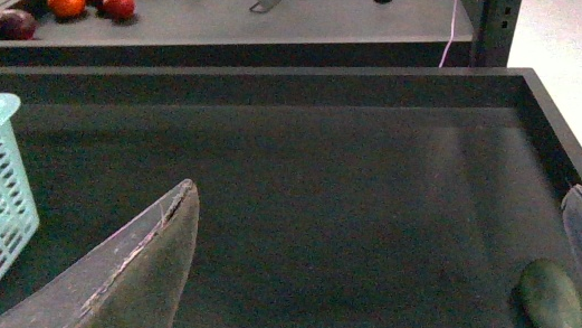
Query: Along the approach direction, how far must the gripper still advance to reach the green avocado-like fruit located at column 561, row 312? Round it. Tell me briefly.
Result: Looks like 0.20 m.
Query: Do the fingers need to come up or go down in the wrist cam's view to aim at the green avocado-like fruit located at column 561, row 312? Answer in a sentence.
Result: Move the hand down.
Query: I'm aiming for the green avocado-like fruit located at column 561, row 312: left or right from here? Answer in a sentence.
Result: It's right for the green avocado-like fruit located at column 561, row 312.
